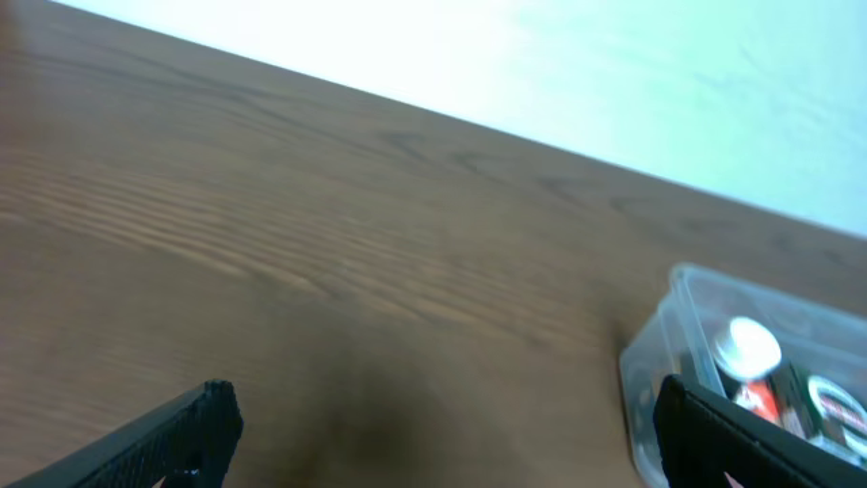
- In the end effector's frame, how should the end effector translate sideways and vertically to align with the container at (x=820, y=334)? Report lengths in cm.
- It's 28.8 centimeters to the right and 13.1 centimeters down in the gripper's frame.
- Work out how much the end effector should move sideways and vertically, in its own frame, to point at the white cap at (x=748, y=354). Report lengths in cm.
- To line the gripper up with the white cap at (x=748, y=354) in its own frame, it should move 17.7 centimeters to the right and 9.2 centimeters down.
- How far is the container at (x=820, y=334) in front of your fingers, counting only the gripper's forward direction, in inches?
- Close to 7.6 inches.
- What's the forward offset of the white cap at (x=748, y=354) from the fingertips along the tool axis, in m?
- That'd be 0.125 meters.
